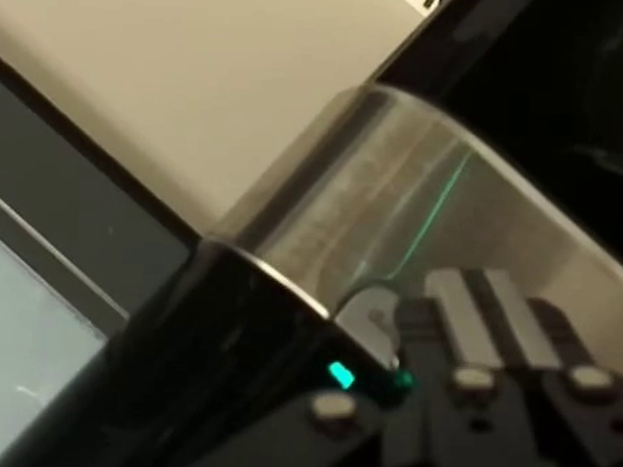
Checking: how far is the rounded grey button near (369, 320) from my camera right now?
17.4 centimeters
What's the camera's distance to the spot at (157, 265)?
56.5 centimeters
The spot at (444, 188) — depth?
18.4 centimeters
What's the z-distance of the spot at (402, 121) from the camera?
19.2 centimeters
